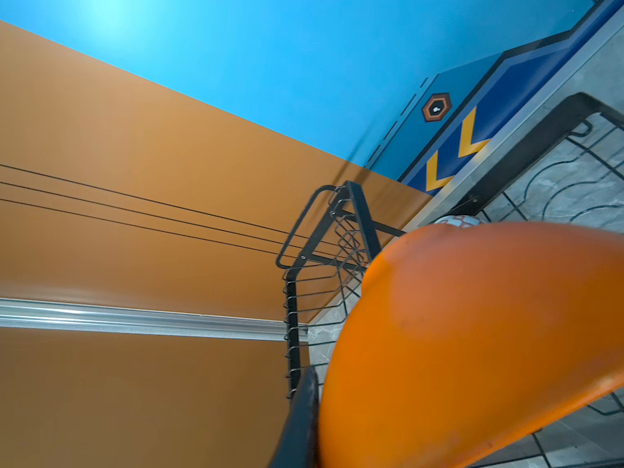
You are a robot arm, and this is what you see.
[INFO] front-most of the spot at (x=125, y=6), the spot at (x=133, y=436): The spot at (x=125, y=6).
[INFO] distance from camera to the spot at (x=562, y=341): 0.049 m.
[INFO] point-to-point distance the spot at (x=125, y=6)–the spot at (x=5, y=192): 0.357 m.
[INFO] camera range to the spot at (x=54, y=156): 0.415 m.
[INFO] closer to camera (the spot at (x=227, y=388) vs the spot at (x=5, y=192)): The spot at (x=5, y=192).
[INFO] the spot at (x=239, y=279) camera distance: 0.701 m.
